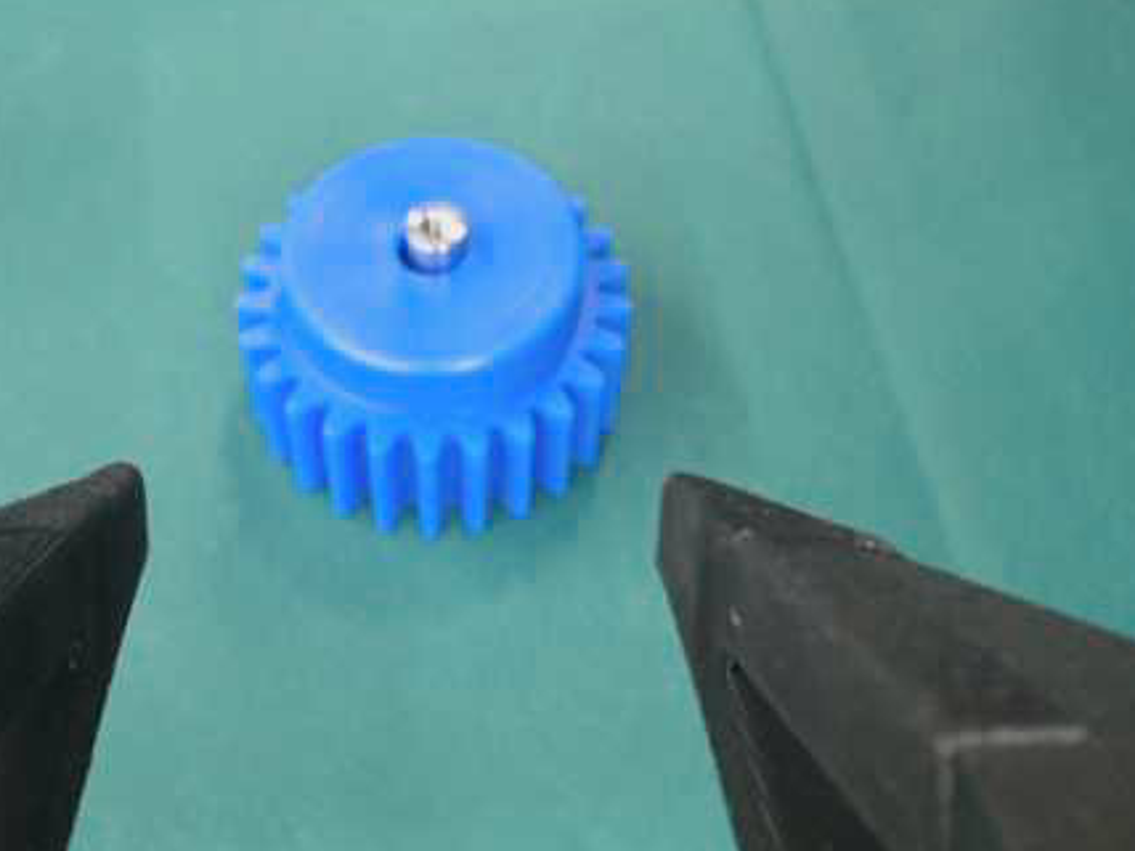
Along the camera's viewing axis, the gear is 0.324m out.
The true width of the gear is 0.076m.
